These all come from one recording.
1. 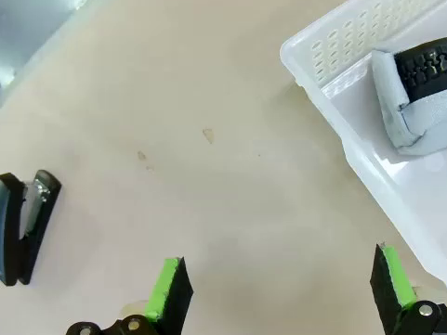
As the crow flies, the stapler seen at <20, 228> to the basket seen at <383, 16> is 34.6 centimetres.
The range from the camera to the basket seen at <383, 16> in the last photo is 19.3 centimetres.
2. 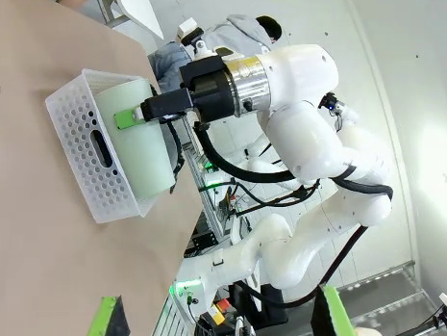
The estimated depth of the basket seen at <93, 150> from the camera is 43.2 centimetres.
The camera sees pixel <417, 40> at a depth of 230.1 centimetres.
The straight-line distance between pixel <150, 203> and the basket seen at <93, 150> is 12.4 centimetres.
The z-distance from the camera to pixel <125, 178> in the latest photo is 43.8 centimetres.
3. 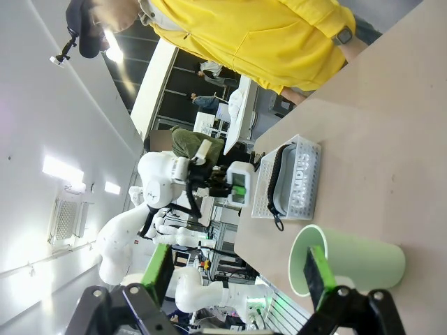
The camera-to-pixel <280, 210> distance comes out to 58.0 centimetres.
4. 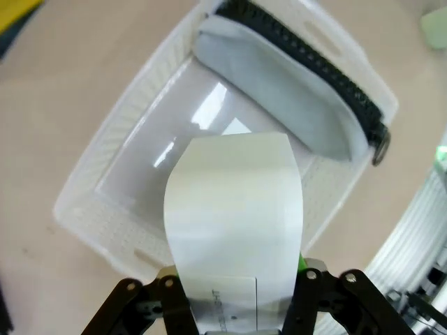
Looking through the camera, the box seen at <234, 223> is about 7.9 centimetres away.
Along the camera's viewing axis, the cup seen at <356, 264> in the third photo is 25.2 centimetres out.
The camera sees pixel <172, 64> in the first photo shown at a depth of 28.1 centimetres.
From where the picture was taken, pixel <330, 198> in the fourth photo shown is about 23.9 centimetres away.
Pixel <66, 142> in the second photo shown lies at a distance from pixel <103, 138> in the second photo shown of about 5.9 centimetres.
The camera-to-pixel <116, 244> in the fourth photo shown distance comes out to 27.2 centimetres.
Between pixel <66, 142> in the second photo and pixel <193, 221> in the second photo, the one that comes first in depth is pixel <66, 142> in the second photo.
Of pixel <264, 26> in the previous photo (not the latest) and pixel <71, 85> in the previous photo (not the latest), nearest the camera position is pixel <264, 26> in the previous photo (not the latest).
